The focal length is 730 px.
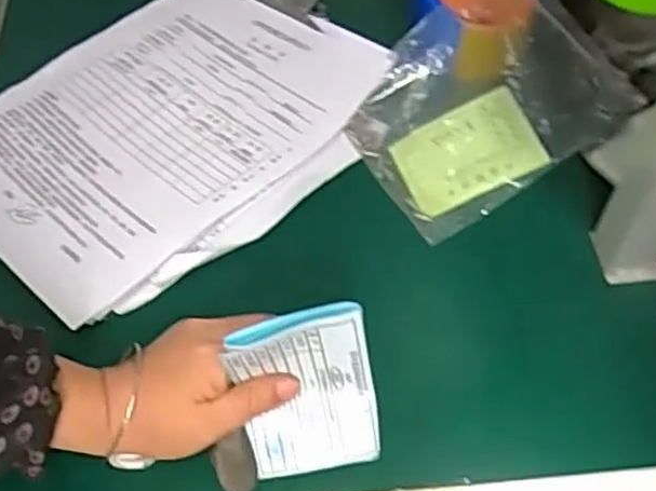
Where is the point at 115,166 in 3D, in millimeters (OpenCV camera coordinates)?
(-155, -57, 526)

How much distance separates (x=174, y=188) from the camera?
507mm

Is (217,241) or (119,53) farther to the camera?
(119,53)

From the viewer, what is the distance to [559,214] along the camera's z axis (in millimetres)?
493

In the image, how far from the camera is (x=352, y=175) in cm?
53.3

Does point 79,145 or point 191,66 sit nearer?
point 79,145

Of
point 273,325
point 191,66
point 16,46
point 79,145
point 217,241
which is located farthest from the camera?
point 16,46

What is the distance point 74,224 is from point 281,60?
0.711ft

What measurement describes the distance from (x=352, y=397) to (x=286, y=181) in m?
0.184

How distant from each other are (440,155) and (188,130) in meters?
0.191

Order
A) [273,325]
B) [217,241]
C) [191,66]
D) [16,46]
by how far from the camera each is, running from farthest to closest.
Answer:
[16,46] → [191,66] → [217,241] → [273,325]

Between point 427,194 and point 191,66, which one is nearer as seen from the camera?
point 427,194

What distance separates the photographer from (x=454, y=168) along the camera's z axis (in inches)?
20.13

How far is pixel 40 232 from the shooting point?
487 millimetres

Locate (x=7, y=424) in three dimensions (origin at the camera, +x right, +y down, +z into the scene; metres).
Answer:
(-0.146, 0.081, 0.331)

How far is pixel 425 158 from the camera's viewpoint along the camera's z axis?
52.1 centimetres

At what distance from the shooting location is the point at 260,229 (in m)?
0.498

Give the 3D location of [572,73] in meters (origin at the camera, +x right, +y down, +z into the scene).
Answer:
(0.178, -0.126, 0.529)

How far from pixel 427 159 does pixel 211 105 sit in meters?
0.175

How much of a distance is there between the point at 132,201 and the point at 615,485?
0.346 meters

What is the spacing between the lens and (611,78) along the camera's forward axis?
548 mm

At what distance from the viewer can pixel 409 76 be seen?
548mm

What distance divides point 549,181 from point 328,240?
0.159 m
